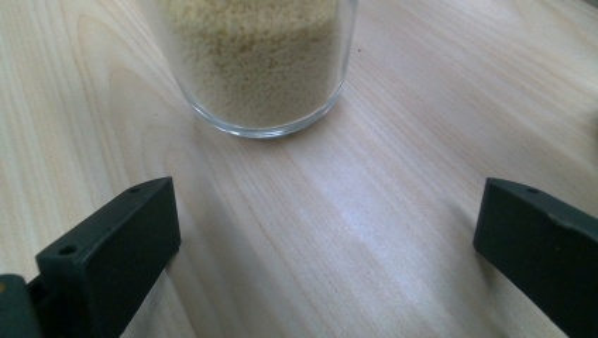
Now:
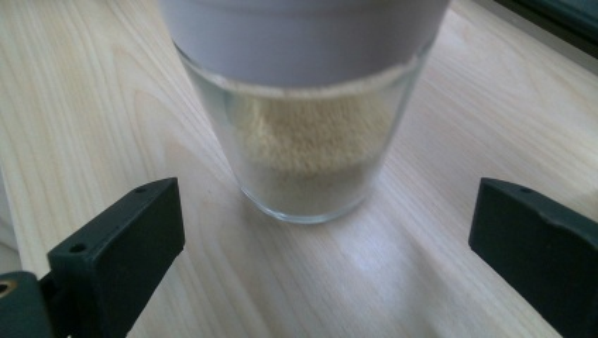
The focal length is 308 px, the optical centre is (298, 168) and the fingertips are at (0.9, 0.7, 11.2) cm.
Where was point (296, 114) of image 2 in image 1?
out of view
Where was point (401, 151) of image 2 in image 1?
[372, 73]
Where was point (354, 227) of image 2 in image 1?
[316, 147]
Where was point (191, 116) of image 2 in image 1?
[141, 39]
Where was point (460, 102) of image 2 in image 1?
[438, 27]
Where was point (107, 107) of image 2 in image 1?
[46, 31]
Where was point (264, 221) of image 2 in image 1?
[215, 142]
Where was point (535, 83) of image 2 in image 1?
[520, 9]
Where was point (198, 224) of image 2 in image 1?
[141, 148]
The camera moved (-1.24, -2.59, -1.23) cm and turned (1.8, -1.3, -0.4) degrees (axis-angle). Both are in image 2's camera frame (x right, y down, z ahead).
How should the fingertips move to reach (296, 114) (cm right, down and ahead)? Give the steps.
Same point in image 1: out of view, so can't triangulate
Depth ≈ 7.5 cm
Right of the camera = (x − centre x) × depth ÷ focal length = (296 − 298) × 7.5 ÷ 308 = 0.0 cm
Down from the camera = (y − centre y) × depth ÷ focal length = (114 − 168) × 7.5 ÷ 308 = -1.3 cm
From the fingertips = (right, down, depth) − fingertips = (0.0, -1.3, 7.5) − (0.9, 0.7, 11.2) = (-0.9, -2.0, -3.7) cm
Between the fingers? no
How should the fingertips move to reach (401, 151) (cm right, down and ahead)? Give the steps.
Same point in image 1: (372, 73)
Lens distortion: small
Without the rotation = (372, 73) rotated by (-1.8, 1.3, 0.4) degrees = (379, 84)
Shift in y = 84 − 151 = -67 px
Pixels from centre = 84 − 168 = -84 px
Depth = (focal length × move down − pixels from centre × move ahead) ÷ shift = (308 × (-2.59) − (-84) × (-1.23)) ÷ (-67) = (-797.72 − 103.32) ÷ (-67) = -901.04 ÷ (-67) = 13.4 cm
Right of the camera = (x − centre x) × depth ÷ focal length = (401 − 298) × 13.4 ÷ 308 = 4.5 cm
Down from the camera = (y − centre y) × depth ÷ focal length = (151 − 168) × 13.4 ÷ 308 = -0.7 cm
From the fingertips = (right, down, depth) − fingertips = (4.5, -0.7, 13.4) − (0.9, 0.7, 11.2) = (3.6, -1.4, 2.2) cm
Between the fingers? no
